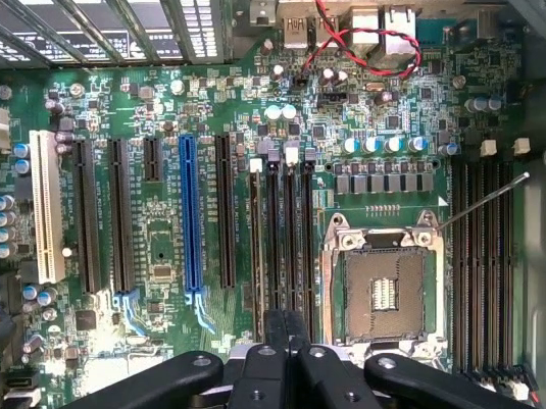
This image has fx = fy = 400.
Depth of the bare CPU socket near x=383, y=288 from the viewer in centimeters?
25.1 cm

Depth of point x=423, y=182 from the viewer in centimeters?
24.7 cm

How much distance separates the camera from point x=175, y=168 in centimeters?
23.8 cm

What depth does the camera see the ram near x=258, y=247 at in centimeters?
24.3 cm

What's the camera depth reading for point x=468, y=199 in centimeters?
25.5 cm

